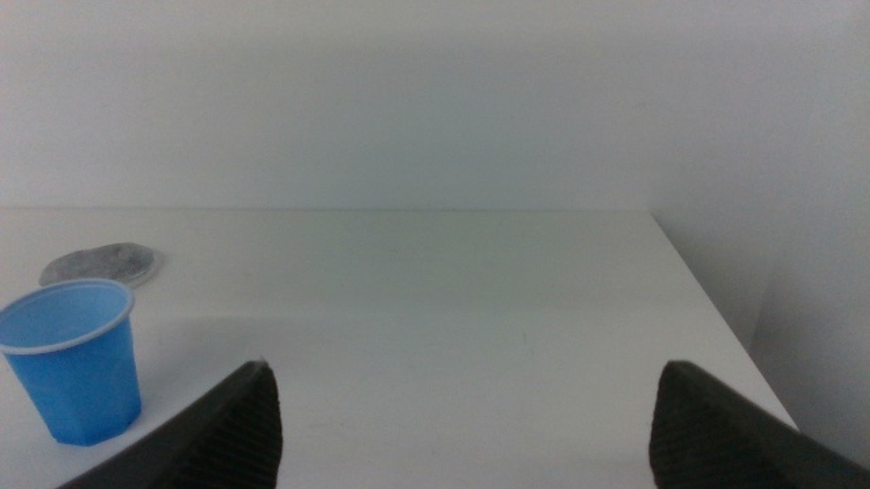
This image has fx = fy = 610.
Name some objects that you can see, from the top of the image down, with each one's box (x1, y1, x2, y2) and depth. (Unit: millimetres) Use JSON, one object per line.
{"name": "gray stone", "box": [39, 243, 159, 287], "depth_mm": 549}
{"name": "blue plastic cup", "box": [0, 280, 141, 446], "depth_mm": 315}

